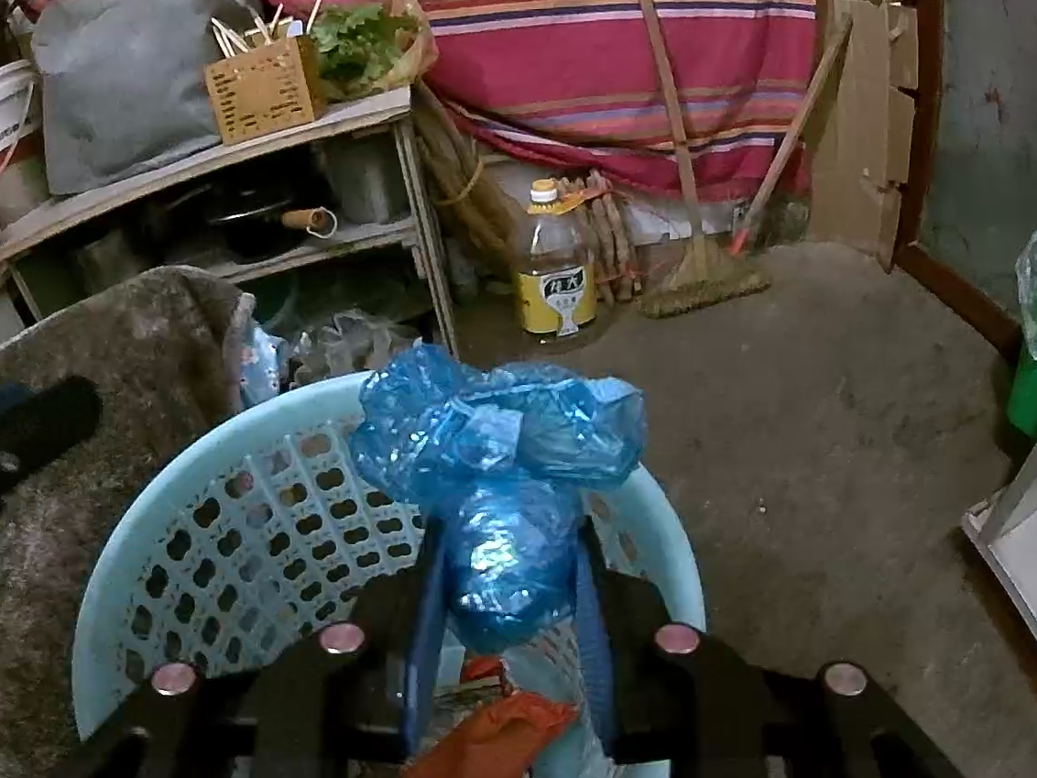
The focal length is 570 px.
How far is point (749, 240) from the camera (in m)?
1.277
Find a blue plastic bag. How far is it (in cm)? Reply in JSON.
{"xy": [496, 451], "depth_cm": 11.3}
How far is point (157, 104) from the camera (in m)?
0.664
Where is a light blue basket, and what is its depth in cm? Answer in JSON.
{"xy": [256, 538], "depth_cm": 28.0}
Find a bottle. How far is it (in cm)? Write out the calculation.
Position in the image: (551, 265)
Edges: (545, 179), (559, 337)
Size in pixels = sqrt((559 - 545)**2 + (337 - 179)**2) = 159 px
Real size ~ 30.6 cm
Distance from the camera = focal length * real size / size in pixels = 570 * 30.6 / 159 = 109.7 cm
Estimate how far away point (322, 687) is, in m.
0.064
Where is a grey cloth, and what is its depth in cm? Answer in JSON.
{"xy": [165, 406], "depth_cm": 32.6}
